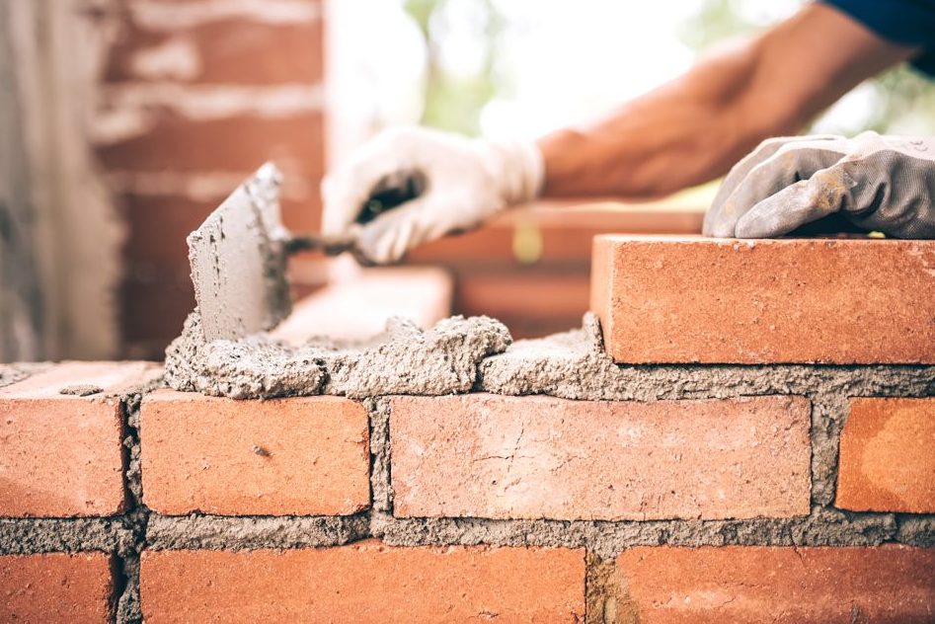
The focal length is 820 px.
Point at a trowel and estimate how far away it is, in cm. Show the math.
Pixel: (260, 254)
Edges: (196, 299), (412, 177)
Apparent size = sqrt((412 - 196)^2 + (299 - 177)^2) = 248 px
Real size: about 14.1 cm
Depth = focal length * real size / apparent size = 820 * 14.1 / 248 = 46.6 cm
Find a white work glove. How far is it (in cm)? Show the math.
Pixel: (438, 185)
Edges: (324, 210), (541, 163)
Apparent size = sqrt((541 - 324)^2 + (210 - 163)^2) = 222 px
Real size: about 16.1 cm
Depth = focal length * real size / apparent size = 820 * 16.1 / 222 = 59.5 cm
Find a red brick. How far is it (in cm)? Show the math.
Pixel: (600, 456)
Edges: (393, 456), (808, 459)
Apparent size = sqrt((808 - 393)^2 + (459 - 456)^2) = 415 px
Real size: about 20.6 cm
Depth = focal length * real size / apparent size = 820 * 20.6 / 415 = 40.7 cm
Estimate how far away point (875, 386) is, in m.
0.406
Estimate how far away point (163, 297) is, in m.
0.864
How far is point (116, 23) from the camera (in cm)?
80.5
